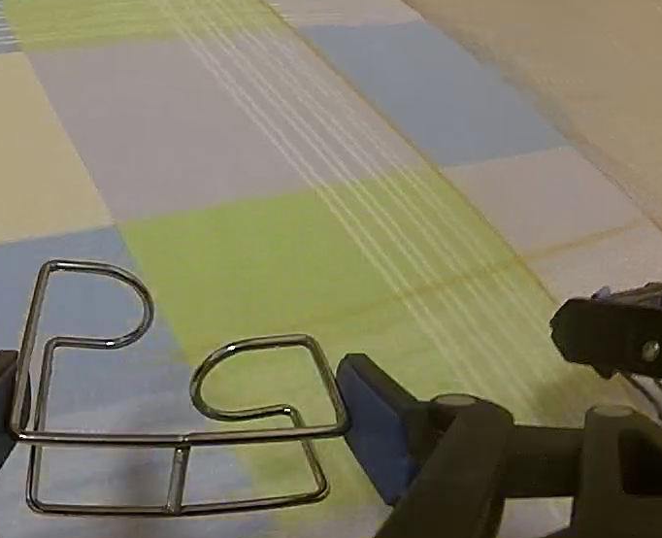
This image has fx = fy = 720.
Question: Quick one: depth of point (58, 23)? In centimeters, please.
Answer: roughly 38.7 cm

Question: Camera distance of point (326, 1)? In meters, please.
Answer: roughly 0.490 m

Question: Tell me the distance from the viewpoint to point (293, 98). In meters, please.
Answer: roughly 0.394 m

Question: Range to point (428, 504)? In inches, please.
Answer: roughly 3.1 in

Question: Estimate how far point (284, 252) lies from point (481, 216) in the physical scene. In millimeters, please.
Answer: roughly 113 mm

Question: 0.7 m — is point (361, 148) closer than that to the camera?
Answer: yep

